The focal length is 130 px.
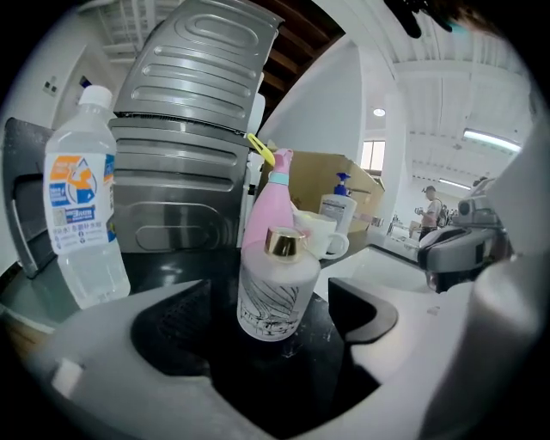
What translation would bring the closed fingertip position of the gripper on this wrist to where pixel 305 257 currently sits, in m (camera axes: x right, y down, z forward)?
(0.021, -0.017, 0.008)

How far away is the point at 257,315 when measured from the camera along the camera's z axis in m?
0.09

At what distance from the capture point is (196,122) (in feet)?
1.06

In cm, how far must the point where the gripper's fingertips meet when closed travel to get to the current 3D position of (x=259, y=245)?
3.7

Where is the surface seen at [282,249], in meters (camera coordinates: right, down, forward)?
(0.006, 0.023, 0.095)

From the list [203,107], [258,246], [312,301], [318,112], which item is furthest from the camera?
[318,112]

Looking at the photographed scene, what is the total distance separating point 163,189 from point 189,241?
20.2cm

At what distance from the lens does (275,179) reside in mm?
186

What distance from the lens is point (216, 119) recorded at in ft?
1.15

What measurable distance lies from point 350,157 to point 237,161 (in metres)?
0.88

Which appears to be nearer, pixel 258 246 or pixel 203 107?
pixel 258 246

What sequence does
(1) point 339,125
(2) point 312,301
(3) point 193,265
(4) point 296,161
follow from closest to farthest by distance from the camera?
(2) point 312,301 < (3) point 193,265 < (4) point 296,161 < (1) point 339,125

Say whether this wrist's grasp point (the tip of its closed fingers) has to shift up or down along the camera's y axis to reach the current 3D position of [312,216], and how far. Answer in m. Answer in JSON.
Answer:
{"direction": "up", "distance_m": 0.059}

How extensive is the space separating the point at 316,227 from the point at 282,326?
17.6 centimetres

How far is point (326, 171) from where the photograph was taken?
0.42 m

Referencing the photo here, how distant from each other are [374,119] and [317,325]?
11.831 ft

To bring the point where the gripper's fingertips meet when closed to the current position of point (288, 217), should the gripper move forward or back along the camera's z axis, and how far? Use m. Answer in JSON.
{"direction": "forward", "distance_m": 0.089}

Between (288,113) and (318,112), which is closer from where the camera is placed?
(318,112)

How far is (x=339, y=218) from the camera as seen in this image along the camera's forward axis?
0.939 ft

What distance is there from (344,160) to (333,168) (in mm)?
43

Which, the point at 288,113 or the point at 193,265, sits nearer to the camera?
the point at 193,265

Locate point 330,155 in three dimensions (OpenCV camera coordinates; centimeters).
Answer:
(19.5, -21.8, 40.6)

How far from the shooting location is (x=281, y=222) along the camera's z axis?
0.19m

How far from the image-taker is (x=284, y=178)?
0.618 feet

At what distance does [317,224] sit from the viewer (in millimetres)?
230

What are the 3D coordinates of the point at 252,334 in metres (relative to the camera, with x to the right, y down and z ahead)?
(-0.020, 0.105, 0.093)

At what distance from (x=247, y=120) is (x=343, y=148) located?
85.3 cm
